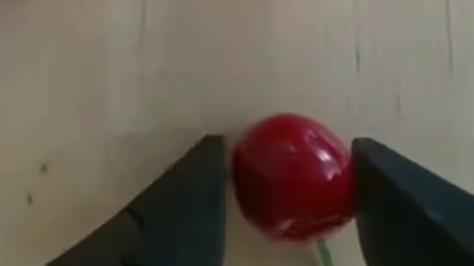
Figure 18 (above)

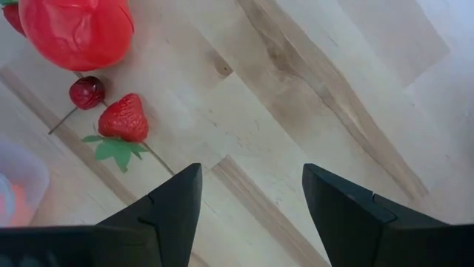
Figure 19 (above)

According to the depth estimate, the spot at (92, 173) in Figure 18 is 11 centimeters from the camera.
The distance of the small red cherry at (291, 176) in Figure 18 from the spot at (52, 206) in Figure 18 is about 5 centimeters.
